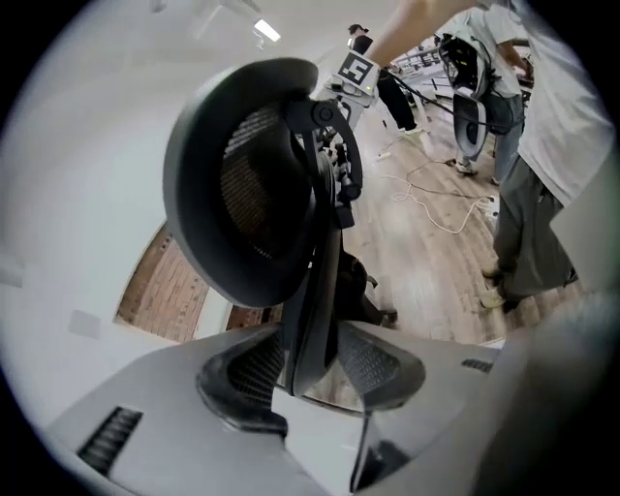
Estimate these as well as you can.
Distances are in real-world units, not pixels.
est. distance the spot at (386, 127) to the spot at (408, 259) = 9 feet
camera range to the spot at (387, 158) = 6 feet
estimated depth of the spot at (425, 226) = 3 feet
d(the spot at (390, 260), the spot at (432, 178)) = 3 feet
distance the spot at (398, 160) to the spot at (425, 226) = 4 feet
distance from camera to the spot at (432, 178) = 4 feet
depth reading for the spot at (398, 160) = 6 feet
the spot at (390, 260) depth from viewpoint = 4 feet
